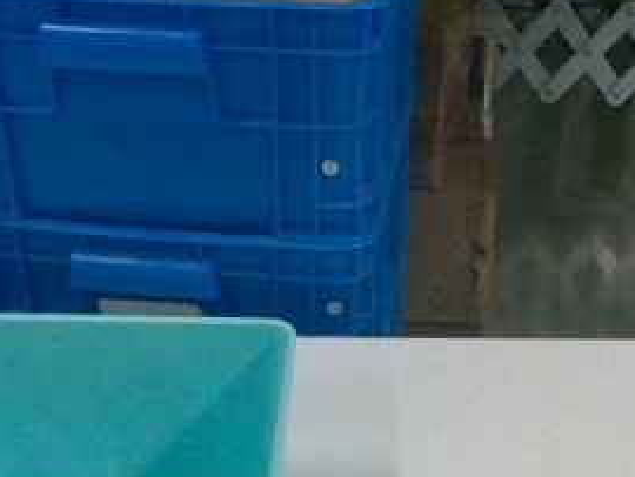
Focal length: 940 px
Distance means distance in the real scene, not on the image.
Report the point-to-point distance between the point at x=349, y=55 and the point at x=290, y=34. Tell me briefly. Straight line: 0.039 m.
Which is closest to the camera between the point at x=476, y=318 and the point at x=161, y=76? Answer in a sentence. That would be the point at x=161, y=76.
Report the point-to-point distance between the point at x=273, y=142 and the point at x=476, y=318. Tell me briefly. Straight line: 0.584 m.
is the point at x=10, y=466 nearer to camera compared to the point at x=90, y=142
Reply YES or NO. YES
How far away from the viewer does the point at x=273, y=142 sit? Answer in a sentence. That's 0.640 m.
For this image, determine the depth of the point at x=290, y=34. Answer in a sentence. Its depth is about 0.606 m.
What's the depth of the point at x=349, y=55 in this frame? Tell me briefly. Depth: 0.608 m.
